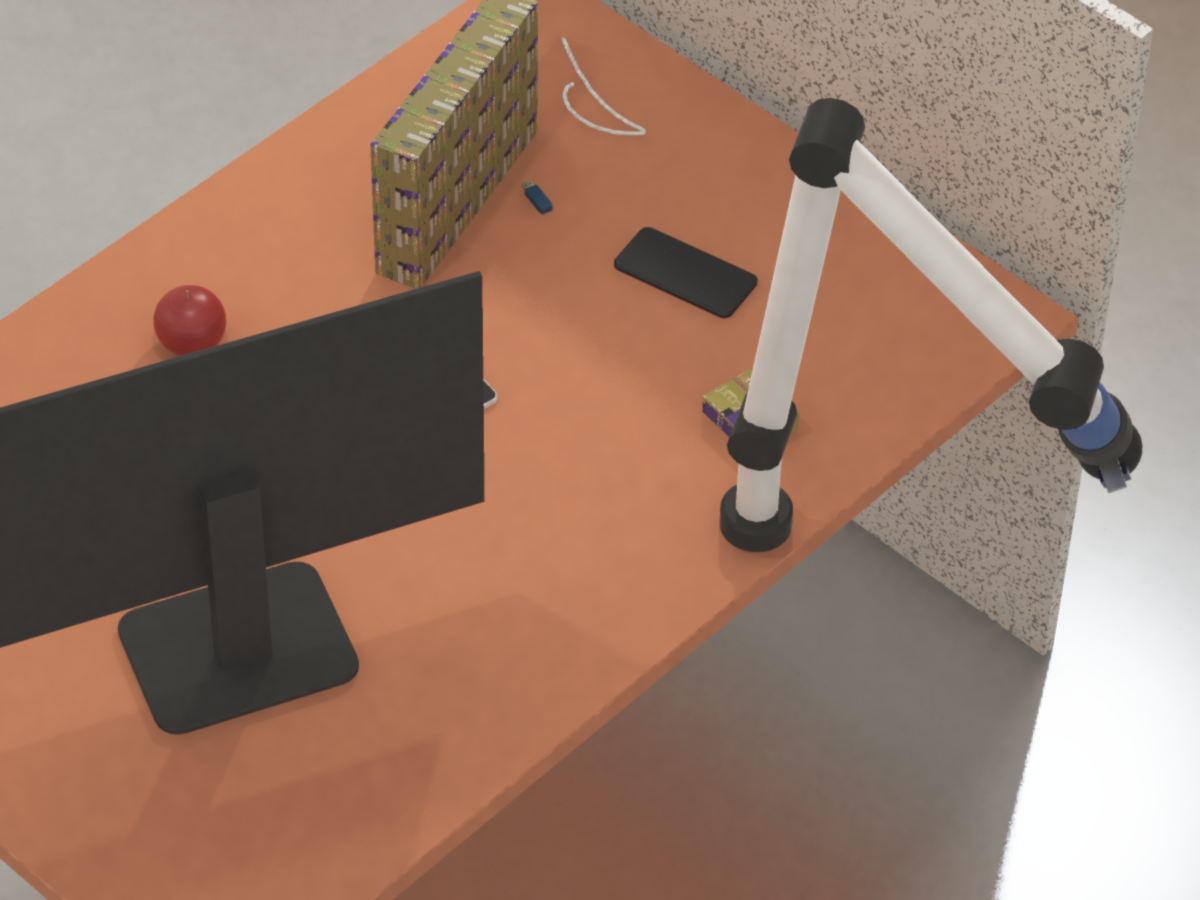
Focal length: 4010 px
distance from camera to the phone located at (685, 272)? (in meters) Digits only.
4.51

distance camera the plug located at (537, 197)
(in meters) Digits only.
4.59

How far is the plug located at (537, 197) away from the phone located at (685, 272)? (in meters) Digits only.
0.20

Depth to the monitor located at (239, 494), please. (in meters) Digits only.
3.94

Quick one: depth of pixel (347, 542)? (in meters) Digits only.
4.10

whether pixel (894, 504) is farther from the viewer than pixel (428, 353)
Yes.

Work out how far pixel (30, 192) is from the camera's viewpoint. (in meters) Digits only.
5.47

